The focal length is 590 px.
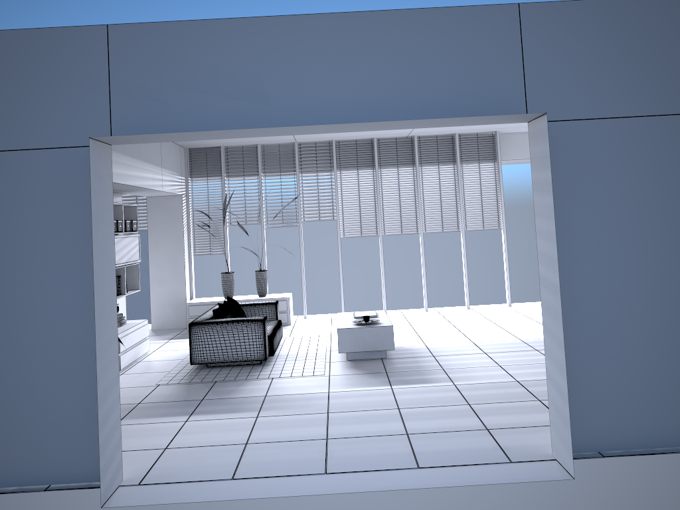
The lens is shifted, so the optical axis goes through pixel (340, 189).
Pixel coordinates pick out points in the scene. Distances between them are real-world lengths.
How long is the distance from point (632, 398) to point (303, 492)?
224 cm

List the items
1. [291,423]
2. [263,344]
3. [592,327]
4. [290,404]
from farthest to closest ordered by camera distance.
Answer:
[263,344] → [290,404] → [291,423] → [592,327]

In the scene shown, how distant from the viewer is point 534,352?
6696mm

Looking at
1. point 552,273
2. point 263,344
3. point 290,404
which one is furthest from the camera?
point 263,344

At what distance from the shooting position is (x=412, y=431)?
4.43 meters

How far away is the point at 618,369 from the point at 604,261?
2.37 feet

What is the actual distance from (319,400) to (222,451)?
4.25 feet

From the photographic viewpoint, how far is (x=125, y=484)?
12.4 ft

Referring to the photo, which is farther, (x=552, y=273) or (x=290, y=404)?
(x=290, y=404)

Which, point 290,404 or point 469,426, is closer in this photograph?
point 469,426

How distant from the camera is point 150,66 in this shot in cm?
400

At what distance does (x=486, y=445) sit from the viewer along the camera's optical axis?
410 centimetres

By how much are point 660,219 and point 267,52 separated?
9.52 ft

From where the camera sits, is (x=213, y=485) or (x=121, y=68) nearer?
(x=213, y=485)

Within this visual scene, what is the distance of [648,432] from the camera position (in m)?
3.89

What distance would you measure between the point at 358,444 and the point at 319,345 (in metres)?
3.53

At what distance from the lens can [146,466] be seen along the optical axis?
4.06 meters

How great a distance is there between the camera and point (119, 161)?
705 cm

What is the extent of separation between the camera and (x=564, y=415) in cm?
362

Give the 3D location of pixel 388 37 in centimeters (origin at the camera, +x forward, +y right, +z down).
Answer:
(402, 33, -105)

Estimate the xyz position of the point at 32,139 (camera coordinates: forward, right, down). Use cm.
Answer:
(396, -208, -34)

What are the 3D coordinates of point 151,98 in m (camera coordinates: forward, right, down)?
(3.99, -1.28, -0.62)

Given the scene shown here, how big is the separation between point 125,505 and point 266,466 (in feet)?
2.97
